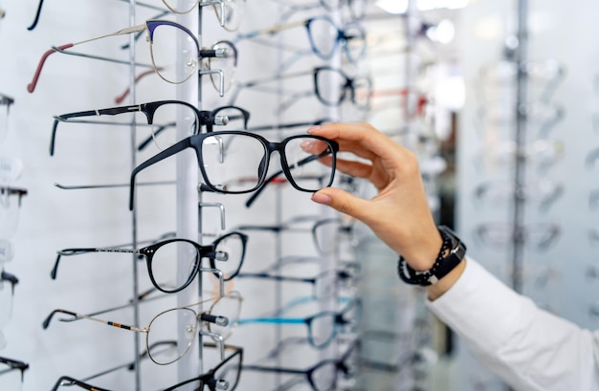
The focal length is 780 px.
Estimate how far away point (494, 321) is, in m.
0.795
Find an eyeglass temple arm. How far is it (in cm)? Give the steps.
Position in the image: (70, 45)
Edges: (27, 85), (144, 24)
Apparent size = sqrt((144 - 27)^2 + (85 - 24)^2) = 132 px
True size ≈ 11.3 cm
Depth = focal length * true size / apparent size = 780 * 11.3 / 132 = 66.8 cm
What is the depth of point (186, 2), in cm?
64.5
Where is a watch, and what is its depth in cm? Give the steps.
Position in the image: (439, 264)
Edges: (406, 282), (461, 242)
Apparent size = sqrt((461 - 406)^2 + (282 - 242)^2) = 68 px
True size ≈ 6.9 cm
Depth = focal length * true size / apparent size = 780 * 6.9 / 68 = 79.1 cm
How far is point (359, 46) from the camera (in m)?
0.975
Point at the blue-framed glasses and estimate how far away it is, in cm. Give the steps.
Position in the image: (316, 322)
Edges: (238, 324), (356, 320)
Apparent size = sqrt((356 - 238)^2 + (324 - 320)^2) = 118 px
True size ≈ 14.0 cm
Depth = focal length * true size / apparent size = 780 * 14.0 / 118 = 92.5 cm
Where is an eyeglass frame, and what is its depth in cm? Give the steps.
Position in the image: (267, 147)
Edges: (131, 172), (336, 153)
Apparent size = sqrt((336 - 131)^2 + (172 - 153)^2) = 206 px
True size ≈ 16.4 cm
Depth = focal length * true size / apparent size = 780 * 16.4 / 206 = 62.1 cm
